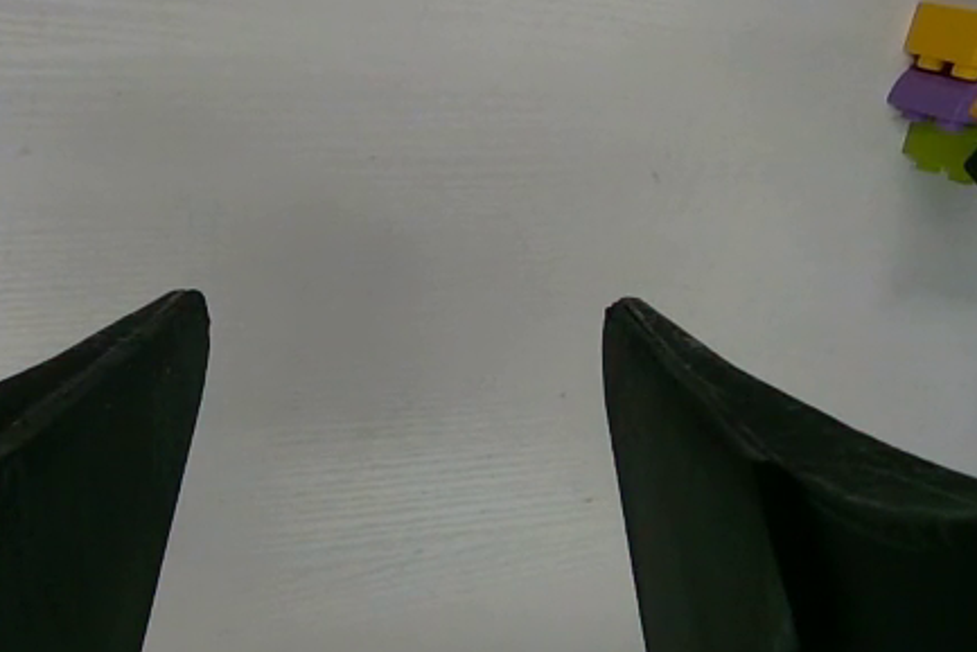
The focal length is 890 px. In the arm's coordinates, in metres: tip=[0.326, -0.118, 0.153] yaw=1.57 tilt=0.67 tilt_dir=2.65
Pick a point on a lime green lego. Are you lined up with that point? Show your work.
Lime green lego: at (939, 152)
Where the gripper would land if it went straight down: (261, 144)
Error right in the picture: about 0.259 m
Error up in the picture: about -0.019 m
Picture right, in the arm's axes = (cos(yaw), sin(yaw)) = (cos(1.57), sin(1.57)) = (0.001, 1.000)
Picture up, in the arm's axes = (-sin(yaw), cos(yaw)) = (-1.000, 0.001)
Move = error right * picture right + error up * picture up = 0.259 * (0.001, 1.000) + (-0.019) * (-1.000, 0.001) = (0.019, 0.259) m
New position = tip + move = (0.326, -0.118) + (0.019, 0.259) = (0.345, 0.141) m
Length of the move = sqrt(0.019^2 + 0.259^2) = 0.260 m
Lined up (within 0.02 m)? 0.260 >= 0.02, so no
